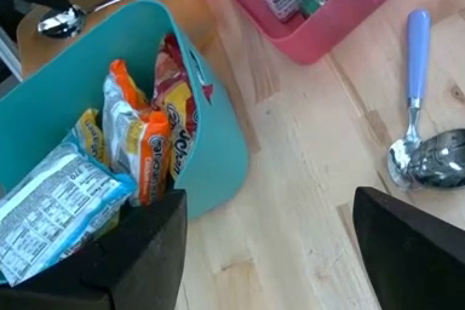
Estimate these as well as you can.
Query: When the large spoon at (461, 154) is dragged toward the photo's centre, which side of it leads, right or left?
Result: left
Query: If each object's y is its pixel distance from the top edge of the image, which is farther from zero, the lilac-handled spoon at (413, 85) or the large spoon at (461, 154)?
Result: the large spoon
